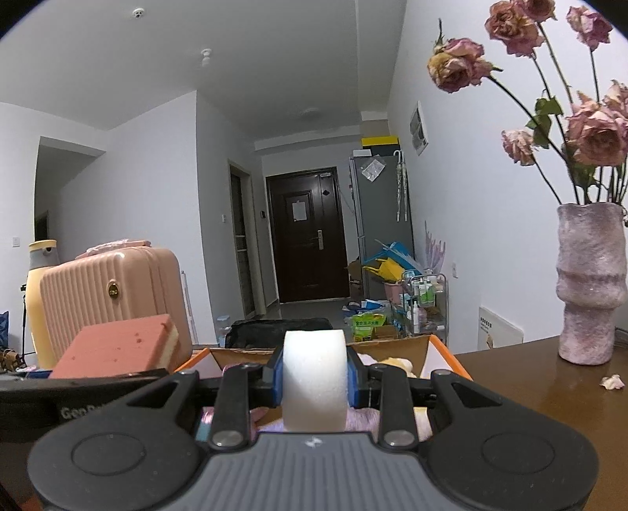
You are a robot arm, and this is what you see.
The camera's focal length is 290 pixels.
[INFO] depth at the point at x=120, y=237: 2.71 meters
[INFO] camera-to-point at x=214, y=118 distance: 2.87 meters
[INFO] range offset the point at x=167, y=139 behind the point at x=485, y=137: 1.55 meters
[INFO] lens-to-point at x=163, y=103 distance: 2.45 meters
